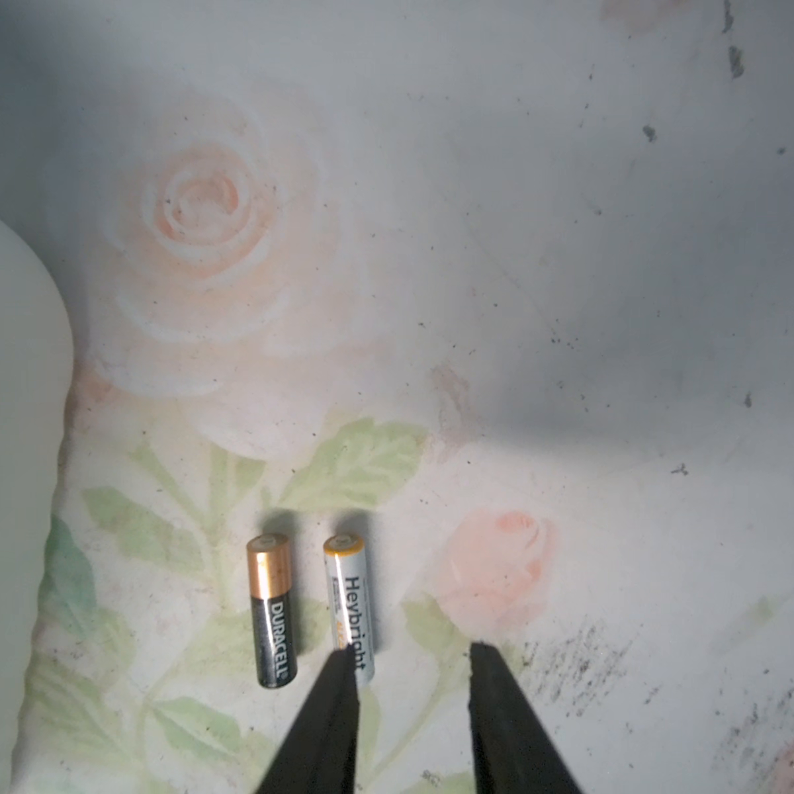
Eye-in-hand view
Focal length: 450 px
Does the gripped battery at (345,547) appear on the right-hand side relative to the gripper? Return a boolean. False
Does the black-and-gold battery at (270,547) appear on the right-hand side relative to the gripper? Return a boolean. False
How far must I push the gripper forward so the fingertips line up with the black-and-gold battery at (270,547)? About 5.1 cm
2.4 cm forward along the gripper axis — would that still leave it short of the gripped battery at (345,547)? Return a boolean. True
